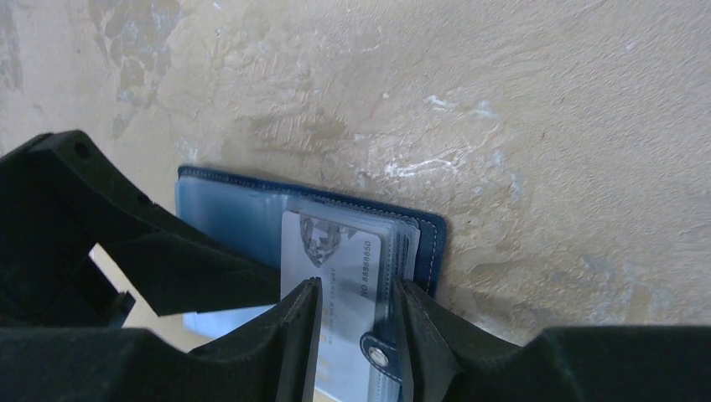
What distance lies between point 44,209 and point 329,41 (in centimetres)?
13.6

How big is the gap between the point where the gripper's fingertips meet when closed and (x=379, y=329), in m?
0.029

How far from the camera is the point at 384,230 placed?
146mm

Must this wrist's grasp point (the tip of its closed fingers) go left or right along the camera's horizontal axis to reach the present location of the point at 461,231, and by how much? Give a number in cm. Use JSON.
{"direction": "right", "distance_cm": 4.1}

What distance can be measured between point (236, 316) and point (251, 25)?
155 mm

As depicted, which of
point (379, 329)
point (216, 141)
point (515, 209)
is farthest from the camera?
point (216, 141)

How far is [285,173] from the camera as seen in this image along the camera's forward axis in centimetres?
18.5

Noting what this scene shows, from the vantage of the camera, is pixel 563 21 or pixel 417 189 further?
pixel 417 189

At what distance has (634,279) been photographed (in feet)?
0.386

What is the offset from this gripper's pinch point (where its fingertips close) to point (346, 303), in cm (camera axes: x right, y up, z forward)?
(-0.5, -1.7, 1.2)

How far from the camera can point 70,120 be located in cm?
29.1

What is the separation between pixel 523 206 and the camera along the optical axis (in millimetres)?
131

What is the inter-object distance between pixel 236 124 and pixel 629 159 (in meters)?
0.176

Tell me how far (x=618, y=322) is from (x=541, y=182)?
54 mm

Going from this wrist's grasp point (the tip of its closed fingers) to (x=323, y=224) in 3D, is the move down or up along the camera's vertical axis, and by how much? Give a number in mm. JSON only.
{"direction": "up", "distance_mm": 18}

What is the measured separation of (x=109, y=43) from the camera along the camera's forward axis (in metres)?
0.244

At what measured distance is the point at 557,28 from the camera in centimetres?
11.5

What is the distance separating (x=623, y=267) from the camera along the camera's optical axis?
119 millimetres

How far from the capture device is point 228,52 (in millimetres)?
190

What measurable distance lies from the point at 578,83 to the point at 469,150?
0.132ft

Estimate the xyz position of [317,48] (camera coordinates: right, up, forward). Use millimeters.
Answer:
(-20, 71, 162)

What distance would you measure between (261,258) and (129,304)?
75 millimetres

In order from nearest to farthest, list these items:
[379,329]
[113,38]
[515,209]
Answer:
[515,209] → [379,329] → [113,38]

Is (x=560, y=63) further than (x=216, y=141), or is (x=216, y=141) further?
(x=216, y=141)

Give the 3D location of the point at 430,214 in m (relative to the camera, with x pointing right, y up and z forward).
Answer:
(0.028, -0.004, 0.149)

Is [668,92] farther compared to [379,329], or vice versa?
[379,329]

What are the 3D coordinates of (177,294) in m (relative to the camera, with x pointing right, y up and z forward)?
(-0.093, -0.044, 0.181)
